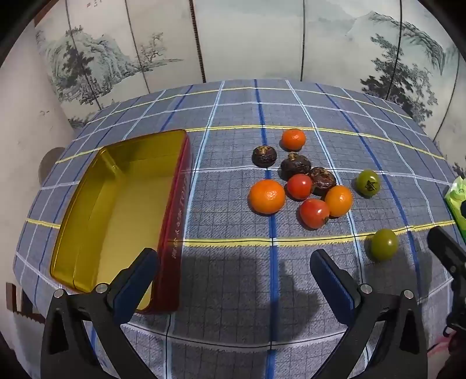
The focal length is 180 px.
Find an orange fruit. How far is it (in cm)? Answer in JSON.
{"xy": [267, 192], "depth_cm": 18.5}
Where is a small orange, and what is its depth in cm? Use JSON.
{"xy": [338, 198], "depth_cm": 17.6}
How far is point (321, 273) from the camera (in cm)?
8.8
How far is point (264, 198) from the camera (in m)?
0.184
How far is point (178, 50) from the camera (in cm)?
65.7
